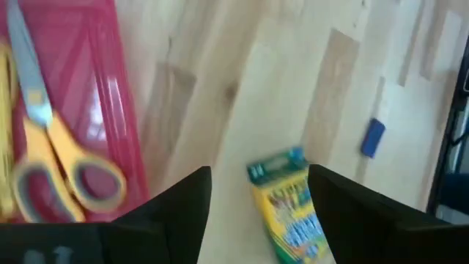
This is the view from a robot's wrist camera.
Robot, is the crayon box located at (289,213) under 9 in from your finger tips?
Yes
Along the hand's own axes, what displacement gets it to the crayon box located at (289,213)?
1.6 in to the right; 3.9 in down; 3.9 in forward
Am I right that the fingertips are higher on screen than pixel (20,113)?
No
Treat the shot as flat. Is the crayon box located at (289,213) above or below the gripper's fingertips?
Below
